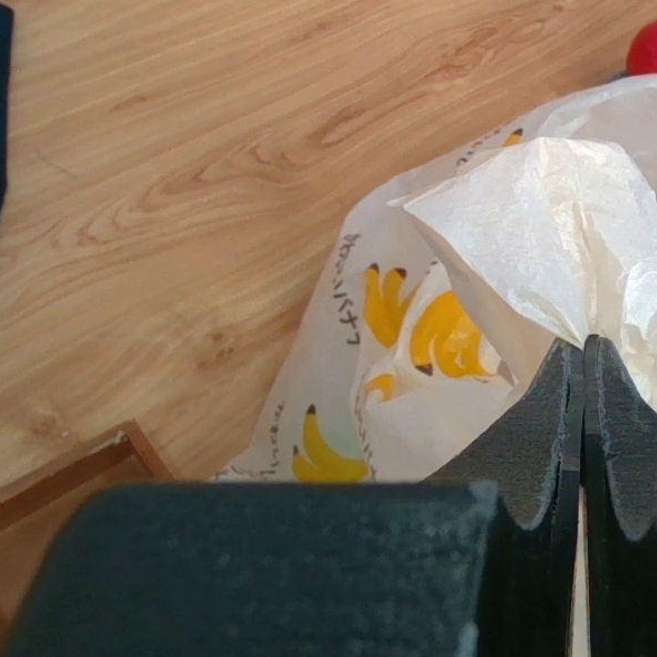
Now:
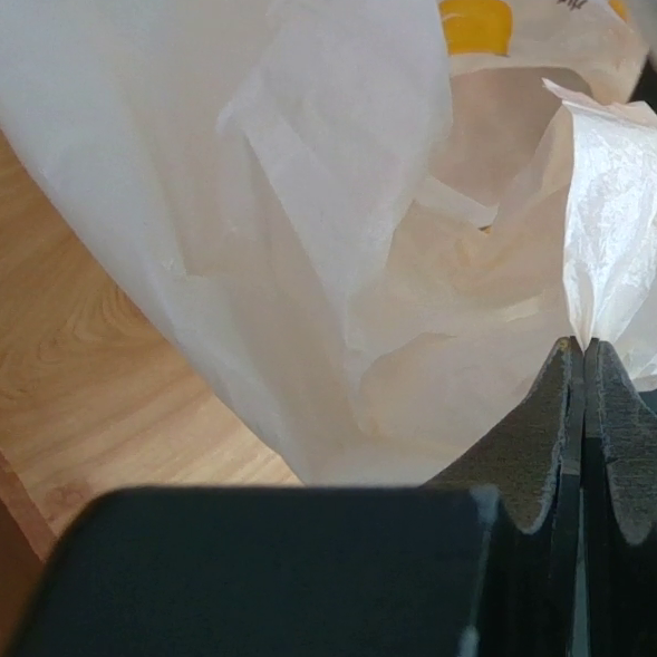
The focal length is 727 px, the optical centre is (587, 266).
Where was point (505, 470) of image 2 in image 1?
on the gripper
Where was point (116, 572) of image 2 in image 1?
on the gripper
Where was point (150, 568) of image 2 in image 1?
on the gripper
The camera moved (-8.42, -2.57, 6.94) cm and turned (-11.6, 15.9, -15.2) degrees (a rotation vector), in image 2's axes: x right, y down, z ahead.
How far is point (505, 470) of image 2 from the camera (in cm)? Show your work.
In image 1: it moves with the camera, so can't triangulate
Depth by eye ~ 8.2 cm
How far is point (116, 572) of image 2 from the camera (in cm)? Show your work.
In image 1: it moves with the camera, so can't triangulate
Depth by eye ~ 3.1 cm
